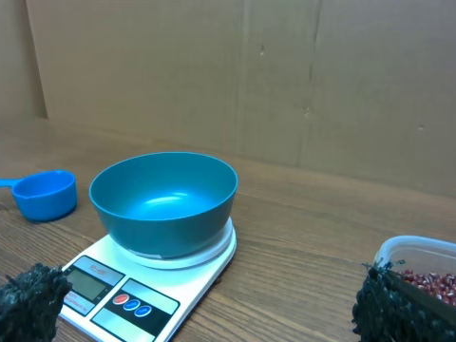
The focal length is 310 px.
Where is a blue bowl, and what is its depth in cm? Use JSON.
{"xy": [161, 195], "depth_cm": 43.2}
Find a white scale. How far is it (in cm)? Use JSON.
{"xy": [132, 299], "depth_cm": 30.3}
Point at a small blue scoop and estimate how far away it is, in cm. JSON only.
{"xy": [41, 199], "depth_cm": 43.4}
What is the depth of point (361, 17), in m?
0.503
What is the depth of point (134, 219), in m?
0.286
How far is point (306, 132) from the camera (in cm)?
61.2
